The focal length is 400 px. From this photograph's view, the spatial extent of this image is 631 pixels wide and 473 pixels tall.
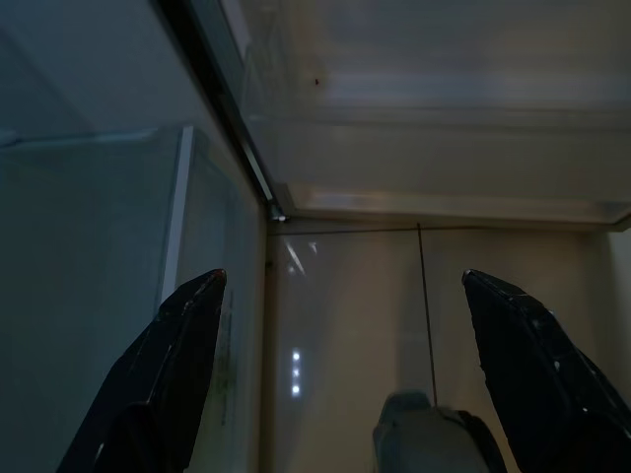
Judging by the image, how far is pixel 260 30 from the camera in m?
0.282

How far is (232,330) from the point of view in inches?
18.97

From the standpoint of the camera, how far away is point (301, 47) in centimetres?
33.3

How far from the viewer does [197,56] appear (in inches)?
13.32

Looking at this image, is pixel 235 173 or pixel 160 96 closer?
pixel 160 96

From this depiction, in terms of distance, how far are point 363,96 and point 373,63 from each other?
0.092ft

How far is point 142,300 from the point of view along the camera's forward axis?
0.343 meters

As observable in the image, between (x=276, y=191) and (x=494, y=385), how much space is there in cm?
50.1

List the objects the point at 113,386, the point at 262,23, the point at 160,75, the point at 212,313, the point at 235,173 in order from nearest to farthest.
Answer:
1. the point at 113,386
2. the point at 212,313
3. the point at 262,23
4. the point at 160,75
5. the point at 235,173

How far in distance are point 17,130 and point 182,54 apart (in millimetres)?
206

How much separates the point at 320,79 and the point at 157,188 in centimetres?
18.8

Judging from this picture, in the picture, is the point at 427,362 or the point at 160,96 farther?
the point at 427,362

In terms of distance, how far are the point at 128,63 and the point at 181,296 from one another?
319 mm

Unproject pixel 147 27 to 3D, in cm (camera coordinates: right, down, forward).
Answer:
(-13.3, -16.5, 30.7)

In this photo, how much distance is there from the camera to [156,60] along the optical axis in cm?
33.3

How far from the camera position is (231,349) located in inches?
18.76

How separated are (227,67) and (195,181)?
4.60 inches

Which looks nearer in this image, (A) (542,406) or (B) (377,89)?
(A) (542,406)

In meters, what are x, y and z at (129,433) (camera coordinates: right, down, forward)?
(-0.031, 0.033, 0.065)

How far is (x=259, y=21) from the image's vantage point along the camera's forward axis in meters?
0.281

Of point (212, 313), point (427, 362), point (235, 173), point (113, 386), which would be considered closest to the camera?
point (113, 386)

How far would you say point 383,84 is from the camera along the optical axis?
0.349 meters

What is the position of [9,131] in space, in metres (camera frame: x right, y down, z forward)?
(-0.313, -0.108, 0.397)
